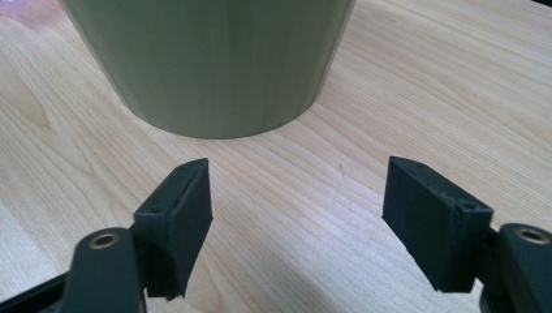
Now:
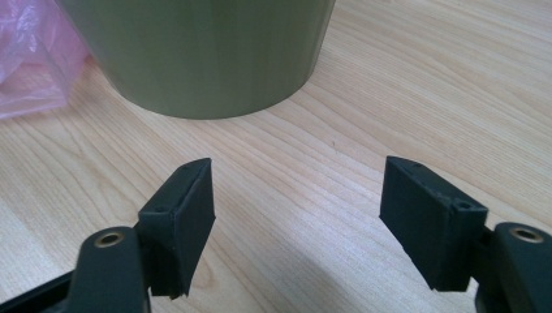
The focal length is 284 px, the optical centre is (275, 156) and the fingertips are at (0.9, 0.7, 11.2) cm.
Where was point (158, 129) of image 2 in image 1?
[167, 148]
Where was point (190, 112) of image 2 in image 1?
[199, 129]
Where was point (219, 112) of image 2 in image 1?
[228, 131]
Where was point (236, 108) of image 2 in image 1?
[245, 127]
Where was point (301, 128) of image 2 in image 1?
[309, 150]
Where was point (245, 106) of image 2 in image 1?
[254, 124]
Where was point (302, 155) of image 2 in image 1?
[310, 179]
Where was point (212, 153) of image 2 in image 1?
[221, 173]
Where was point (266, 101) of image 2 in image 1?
[275, 120]
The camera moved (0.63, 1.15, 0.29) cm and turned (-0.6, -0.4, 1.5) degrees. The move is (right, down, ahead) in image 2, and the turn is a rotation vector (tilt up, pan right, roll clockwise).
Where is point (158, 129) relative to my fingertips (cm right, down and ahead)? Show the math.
Match in image 1: (167, 148)
Lens distortion: small
Without the rotation = (167, 148) rotated by (0.6, 0.4, -1.5) degrees = (169, 148)
Shift in y = 148 - 129 = 19 px
Pixels from centre = 148 - 156 = -8 px
Depth = (focal length * move down - pixels from centre * move ahead) / shift = (284 * 1.15 - (-8) * 0.29) / 19 = (326.6 - (-2.32)) / 19 = 328.92 / 19 = 17.3 cm
Right of the camera = (x - centre x) * depth / focal length = (158 - 275) * 17.3 / 284 = -7.1 cm
Down from the camera = (y - centre y) * depth / focal length = (129 - 156) * 17.3 / 284 = -1.6 cm
From the fingertips = (right, down, depth) - fingertips = (-7.1, -1.6, 17.3) - (0.9, 0.7, 11.2) = (-8.0, -2.3, 6.1) cm
Between the fingers? no
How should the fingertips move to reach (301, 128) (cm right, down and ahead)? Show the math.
Match in image 1: (309, 150)
Lens distortion: small
Without the rotation = (309, 150) rotated by (0.6, 0.4, -1.5) degrees = (311, 146)
Shift in y = 146 - 128 = 18 px
Pixels from centre = 146 - 156 = -10 px
Depth = (focal length * move down - pixels from centre * move ahead) / shift = (284 * 1.15 - (-10) * 0.29) / 18 = (326.6 - (-2.9)) / 18 = 329.5 / 18 = 18.3 cm
Right of the camera = (x - centre x) * depth / focal length = (301 - 275) * 18.3 / 284 = 1.7 cm
Down from the camera = (y - centre y) * depth / focal length = (128 - 156) * 18.3 / 284 = -1.8 cm
From the fingertips = (right, down, depth) - fingertips = (1.7, -1.8, 18.3) - (0.9, 0.7, 11.2) = (0.8, -2.5, 7.1) cm
Between the fingers? no
